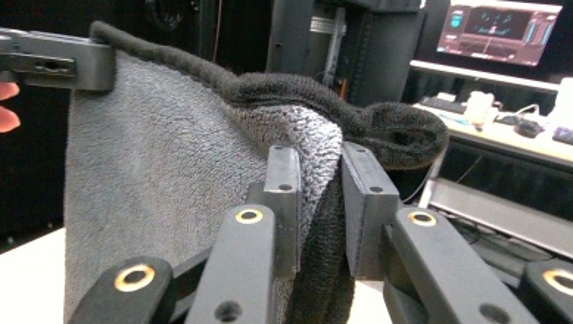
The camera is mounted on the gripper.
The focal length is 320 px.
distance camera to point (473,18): 1286 millimeters.
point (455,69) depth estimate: 1369 millimeters.
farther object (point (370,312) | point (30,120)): Point (30,120).
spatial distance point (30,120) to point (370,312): 1177 millimeters.
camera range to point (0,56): 145 millimeters.
